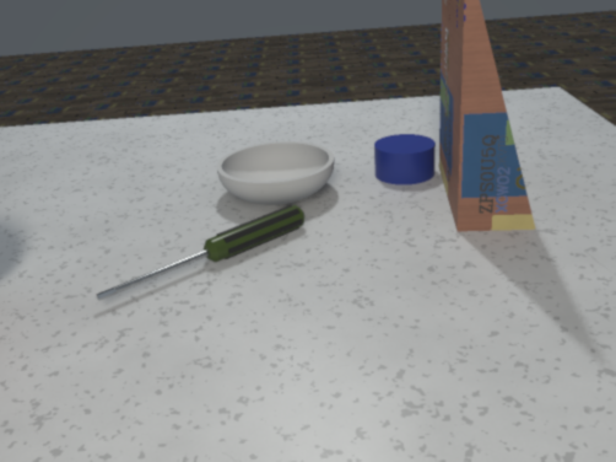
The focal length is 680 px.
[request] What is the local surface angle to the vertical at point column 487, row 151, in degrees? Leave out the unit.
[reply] 0
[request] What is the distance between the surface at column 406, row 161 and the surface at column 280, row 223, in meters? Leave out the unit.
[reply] 0.12
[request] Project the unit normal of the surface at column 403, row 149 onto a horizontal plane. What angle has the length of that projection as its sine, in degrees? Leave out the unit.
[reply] 2
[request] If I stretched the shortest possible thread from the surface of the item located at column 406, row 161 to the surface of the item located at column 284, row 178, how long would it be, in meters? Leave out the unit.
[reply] 0.03
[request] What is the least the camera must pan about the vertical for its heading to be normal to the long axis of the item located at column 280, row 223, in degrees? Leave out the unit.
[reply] 40
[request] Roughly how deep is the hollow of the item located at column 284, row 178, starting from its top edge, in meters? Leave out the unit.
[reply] 0.02
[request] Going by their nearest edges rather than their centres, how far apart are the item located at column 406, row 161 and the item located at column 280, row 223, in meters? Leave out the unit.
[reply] 0.09
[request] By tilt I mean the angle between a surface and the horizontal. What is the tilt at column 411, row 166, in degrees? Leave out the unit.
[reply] 90
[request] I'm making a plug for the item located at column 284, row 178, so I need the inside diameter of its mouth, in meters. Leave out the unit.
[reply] 0.08
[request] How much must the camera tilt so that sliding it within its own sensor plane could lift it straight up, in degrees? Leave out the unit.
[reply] 26
